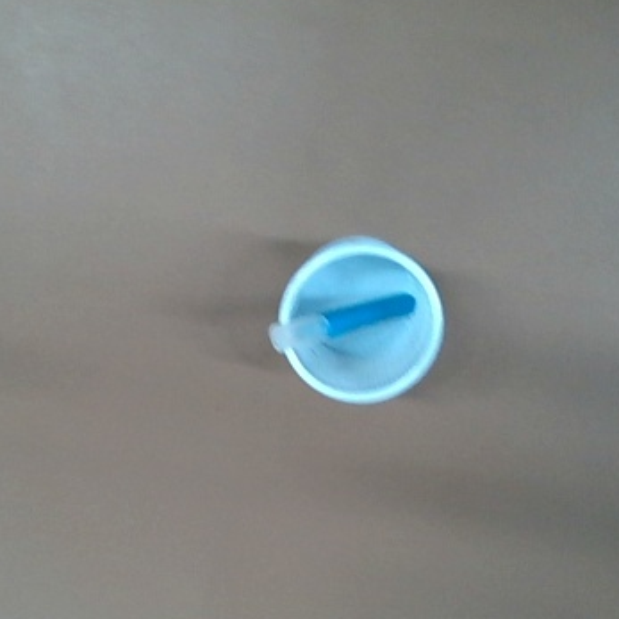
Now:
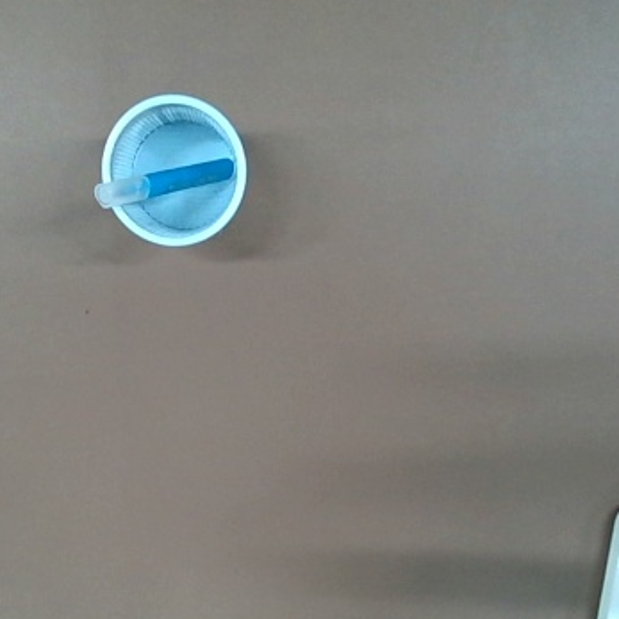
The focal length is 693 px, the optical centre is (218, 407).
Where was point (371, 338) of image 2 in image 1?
[511, 508]
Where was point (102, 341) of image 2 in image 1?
[226, 440]
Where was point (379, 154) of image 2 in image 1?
[577, 326]
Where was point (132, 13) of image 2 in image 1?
[350, 119]
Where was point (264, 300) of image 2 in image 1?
[408, 443]
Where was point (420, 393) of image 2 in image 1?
[546, 574]
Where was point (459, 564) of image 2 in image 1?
out of view
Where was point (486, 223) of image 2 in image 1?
out of view
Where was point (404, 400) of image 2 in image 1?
[526, 577]
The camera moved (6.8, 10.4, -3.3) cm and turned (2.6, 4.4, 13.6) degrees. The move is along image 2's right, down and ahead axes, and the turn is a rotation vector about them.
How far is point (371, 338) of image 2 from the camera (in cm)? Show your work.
In image 1: (511, 508)
Lens distortion: small
Without the rotation = (511, 508) rotated by (-2.6, -4.4, -13.6) degrees = (471, 473)
Disparity in y = 473 - 338 = 135 px
Pixels from centre = 473 - 407 = 66 px
Depth = (focal length · move down - pixels from centre · move ahead) / disparity = (693 · 10.4 - 66 · (-3.3)) / 135 = (7207.2 - (-217.8)) / 135 = 7425 / 135 = 55.0 cm
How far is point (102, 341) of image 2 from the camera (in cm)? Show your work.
In image 1: (226, 440)
Lens distortion: small
Without the rotation = (226, 440) rotated by (-2.6, -4.4, -13.6) degrees = (184, 475)
Disparity in y = 475 - 341 = 134 px
Pixels from centre = 475 - 407 = 68 px
Depth = (focal length · move down - pixels from centre · move ahead) / disparity = (693 · 10.4 - 68 · (-3.3)) / 134 = (7207.2 - (-224.4)) / 134 = 7431.6 / 134 = 55.5 cm
